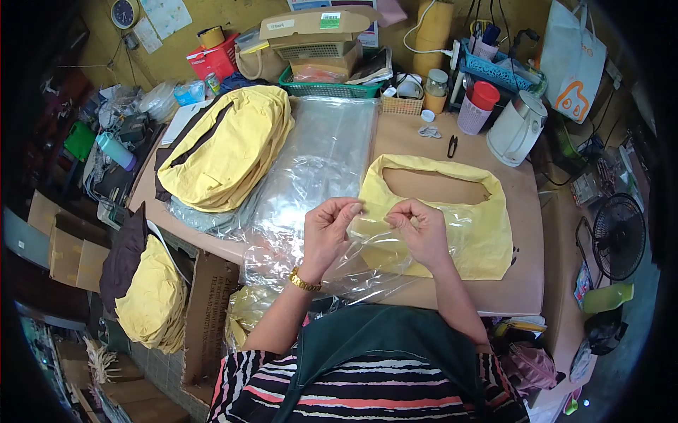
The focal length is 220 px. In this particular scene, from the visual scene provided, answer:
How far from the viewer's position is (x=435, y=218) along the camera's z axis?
0.893 feet

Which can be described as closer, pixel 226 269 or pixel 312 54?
pixel 312 54

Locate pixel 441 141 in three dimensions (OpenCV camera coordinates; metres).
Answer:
(0.300, -0.210, 0.544)

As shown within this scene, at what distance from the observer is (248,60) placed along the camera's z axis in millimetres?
556

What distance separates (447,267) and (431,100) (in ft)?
1.716

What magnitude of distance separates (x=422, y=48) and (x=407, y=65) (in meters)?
0.110

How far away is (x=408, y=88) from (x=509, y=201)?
45.5 cm

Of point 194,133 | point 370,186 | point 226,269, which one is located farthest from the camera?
point 226,269

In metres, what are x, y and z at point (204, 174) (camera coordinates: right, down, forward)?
(-0.329, -0.102, 0.464)

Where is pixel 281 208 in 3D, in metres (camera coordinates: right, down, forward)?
(-0.127, -0.016, 0.500)

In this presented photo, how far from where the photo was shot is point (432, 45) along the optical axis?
0.455 meters

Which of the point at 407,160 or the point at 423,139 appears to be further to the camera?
the point at 423,139

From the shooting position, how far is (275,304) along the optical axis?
12.57 inches

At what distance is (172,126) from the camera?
0.724 metres

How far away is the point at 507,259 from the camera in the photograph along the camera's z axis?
374mm

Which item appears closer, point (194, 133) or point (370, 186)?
point (370, 186)

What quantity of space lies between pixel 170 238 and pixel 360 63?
1.840 m

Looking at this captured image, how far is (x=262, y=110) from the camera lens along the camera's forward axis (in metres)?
0.486

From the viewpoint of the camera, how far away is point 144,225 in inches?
22.02

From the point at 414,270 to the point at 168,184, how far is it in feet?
2.046

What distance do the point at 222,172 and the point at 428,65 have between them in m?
0.683

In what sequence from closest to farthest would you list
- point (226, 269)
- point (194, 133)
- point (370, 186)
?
point (370, 186) → point (194, 133) → point (226, 269)

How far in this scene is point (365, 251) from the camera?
1.418ft
